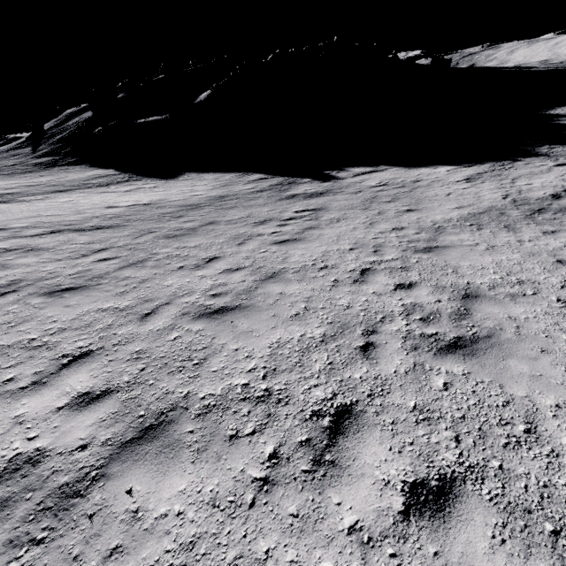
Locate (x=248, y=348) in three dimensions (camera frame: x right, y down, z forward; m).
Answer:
(-0.54, 1.05, 4.50)

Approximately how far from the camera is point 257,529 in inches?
94.7

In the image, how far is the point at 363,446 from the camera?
300cm

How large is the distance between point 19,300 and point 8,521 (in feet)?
17.9

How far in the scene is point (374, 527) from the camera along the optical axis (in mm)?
2373

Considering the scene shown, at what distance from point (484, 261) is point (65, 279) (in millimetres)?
10498

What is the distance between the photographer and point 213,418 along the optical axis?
3.40m

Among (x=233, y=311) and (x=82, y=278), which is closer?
(x=233, y=311)

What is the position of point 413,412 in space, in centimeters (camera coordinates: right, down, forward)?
(153, 152, 332)

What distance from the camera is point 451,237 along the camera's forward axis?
8.49m

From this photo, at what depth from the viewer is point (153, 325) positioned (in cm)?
523

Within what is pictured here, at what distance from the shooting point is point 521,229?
28.6 feet

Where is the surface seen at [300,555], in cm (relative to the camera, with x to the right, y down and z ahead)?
(14, 216, 224)

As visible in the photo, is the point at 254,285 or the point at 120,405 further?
the point at 254,285

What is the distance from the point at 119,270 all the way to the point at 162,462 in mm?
6065

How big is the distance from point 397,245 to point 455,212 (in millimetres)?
4147

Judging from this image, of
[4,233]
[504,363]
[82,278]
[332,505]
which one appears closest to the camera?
[332,505]

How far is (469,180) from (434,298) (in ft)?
40.2

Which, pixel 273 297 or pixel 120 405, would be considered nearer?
pixel 120 405

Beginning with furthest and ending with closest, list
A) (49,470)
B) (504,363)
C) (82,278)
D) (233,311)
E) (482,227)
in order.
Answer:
(482,227) → (82,278) → (233,311) → (504,363) → (49,470)

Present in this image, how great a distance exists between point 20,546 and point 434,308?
603 centimetres

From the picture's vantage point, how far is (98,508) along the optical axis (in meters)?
2.61

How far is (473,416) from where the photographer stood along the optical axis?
3229 mm
